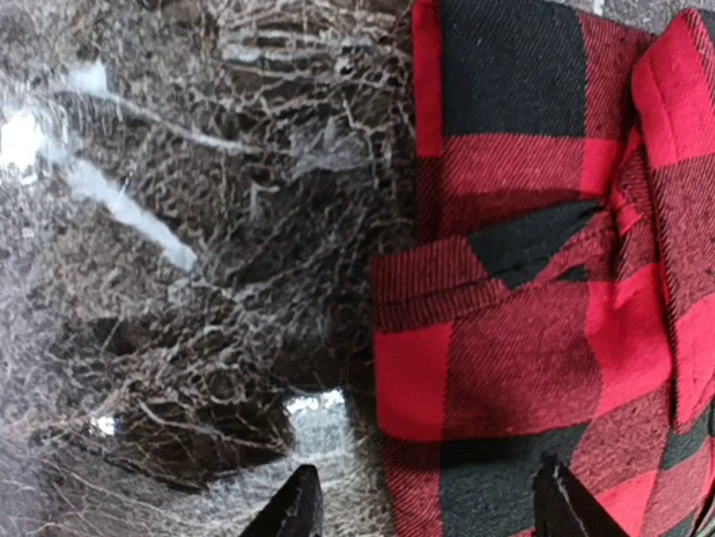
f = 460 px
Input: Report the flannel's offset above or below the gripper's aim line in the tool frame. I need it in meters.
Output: Up by 0.03 m
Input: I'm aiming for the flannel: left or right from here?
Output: Right
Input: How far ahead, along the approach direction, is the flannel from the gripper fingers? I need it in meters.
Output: 0.03 m
